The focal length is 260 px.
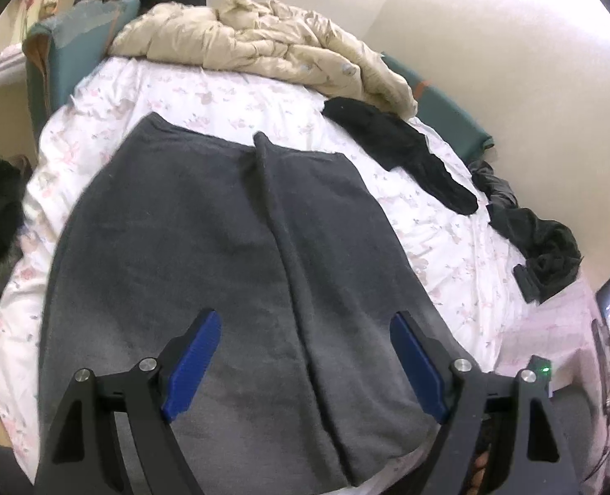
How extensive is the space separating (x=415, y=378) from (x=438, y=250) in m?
0.44

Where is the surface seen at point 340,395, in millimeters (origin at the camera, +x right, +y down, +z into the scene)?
(34, 144, 216)

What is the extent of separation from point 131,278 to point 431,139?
1121mm

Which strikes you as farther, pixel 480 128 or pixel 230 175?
pixel 480 128

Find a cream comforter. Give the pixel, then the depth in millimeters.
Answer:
[269,42], 648 millimeters

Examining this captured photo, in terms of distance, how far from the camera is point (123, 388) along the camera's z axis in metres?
0.06

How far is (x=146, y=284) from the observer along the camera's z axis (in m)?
0.21

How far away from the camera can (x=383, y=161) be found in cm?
59.5

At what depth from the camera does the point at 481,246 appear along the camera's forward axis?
562 millimetres

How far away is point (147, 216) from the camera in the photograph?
24.8 centimetres

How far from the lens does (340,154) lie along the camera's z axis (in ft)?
1.57

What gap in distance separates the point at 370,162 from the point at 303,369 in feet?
1.65

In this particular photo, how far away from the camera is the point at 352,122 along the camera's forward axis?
610mm

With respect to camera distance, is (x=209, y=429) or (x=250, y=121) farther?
(x=250, y=121)

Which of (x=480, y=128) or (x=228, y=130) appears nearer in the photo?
(x=228, y=130)

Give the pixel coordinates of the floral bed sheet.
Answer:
[228,99]

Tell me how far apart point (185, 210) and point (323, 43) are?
875mm

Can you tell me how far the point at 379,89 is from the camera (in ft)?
2.52

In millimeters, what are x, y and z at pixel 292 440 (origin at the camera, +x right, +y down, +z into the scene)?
(-11, 172, 179)
